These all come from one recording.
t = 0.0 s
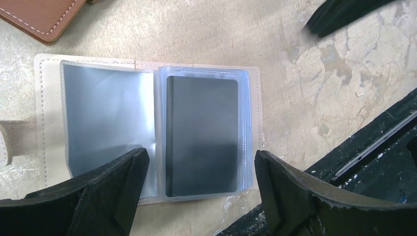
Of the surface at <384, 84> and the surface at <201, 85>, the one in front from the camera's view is the surface at <201, 85>.
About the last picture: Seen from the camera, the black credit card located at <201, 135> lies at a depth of 159 mm.
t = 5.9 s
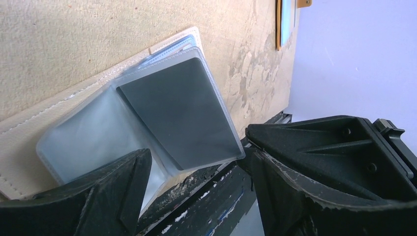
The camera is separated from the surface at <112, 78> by 123 mm.
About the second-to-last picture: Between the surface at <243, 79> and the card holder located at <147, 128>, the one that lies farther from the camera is the surface at <243, 79>.
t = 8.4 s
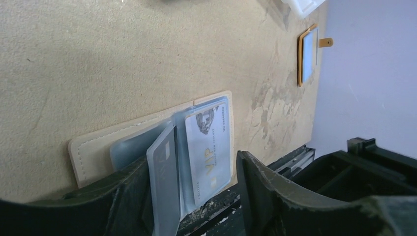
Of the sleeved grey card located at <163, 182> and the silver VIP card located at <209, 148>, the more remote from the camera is the silver VIP card.
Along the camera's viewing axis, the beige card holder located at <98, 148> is 124 mm out.
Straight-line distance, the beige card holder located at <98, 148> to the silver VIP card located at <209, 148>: 100 mm.
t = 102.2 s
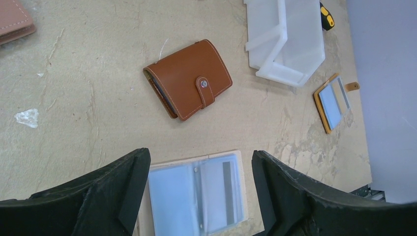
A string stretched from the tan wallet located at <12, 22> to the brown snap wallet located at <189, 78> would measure 169 mm.
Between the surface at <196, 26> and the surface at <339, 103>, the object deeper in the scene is the surface at <339, 103>.
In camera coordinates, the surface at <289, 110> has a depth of 418 mm.
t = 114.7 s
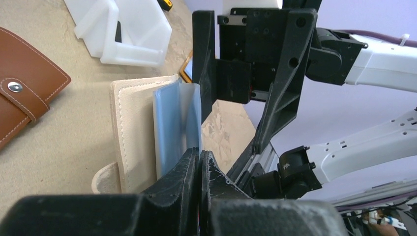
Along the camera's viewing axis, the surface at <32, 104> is 186 mm out.
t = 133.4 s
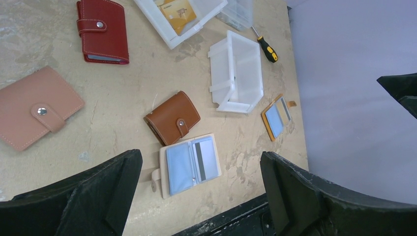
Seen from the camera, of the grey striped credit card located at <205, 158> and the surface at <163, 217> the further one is the grey striped credit card located at <205, 158>.
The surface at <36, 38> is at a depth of 313 mm.
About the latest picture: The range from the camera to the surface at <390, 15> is 669 mm.
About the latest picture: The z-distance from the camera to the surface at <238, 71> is 595 mm.
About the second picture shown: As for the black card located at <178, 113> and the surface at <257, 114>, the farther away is the surface at <257, 114>.
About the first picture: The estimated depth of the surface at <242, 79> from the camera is 173 mm.
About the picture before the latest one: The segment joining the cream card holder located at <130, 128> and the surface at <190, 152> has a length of 39 mm.
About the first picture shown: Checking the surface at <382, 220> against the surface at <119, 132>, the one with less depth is the surface at <382, 220>.
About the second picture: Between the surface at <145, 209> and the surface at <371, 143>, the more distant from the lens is the surface at <145, 209>.
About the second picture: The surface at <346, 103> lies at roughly 626 mm from the camera.
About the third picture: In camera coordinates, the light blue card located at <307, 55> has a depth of 453 mm.
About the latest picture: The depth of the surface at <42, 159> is 302 mm.
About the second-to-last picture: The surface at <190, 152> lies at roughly 132 mm from the camera.
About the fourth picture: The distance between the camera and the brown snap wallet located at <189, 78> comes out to 267 mm.
